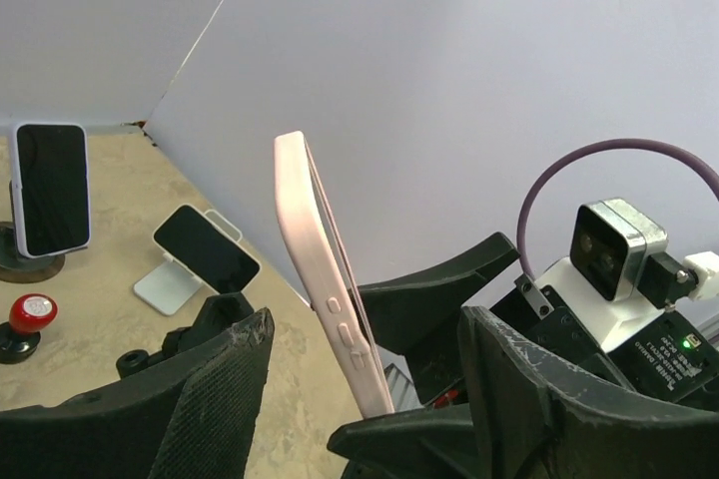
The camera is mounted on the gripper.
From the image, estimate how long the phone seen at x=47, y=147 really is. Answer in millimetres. I'd say 147 mm.
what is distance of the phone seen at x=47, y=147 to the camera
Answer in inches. Maybe 17.9 in.
